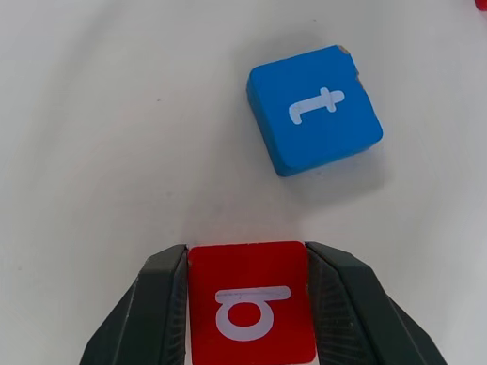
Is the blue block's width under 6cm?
Yep.

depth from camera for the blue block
About 10.3cm.

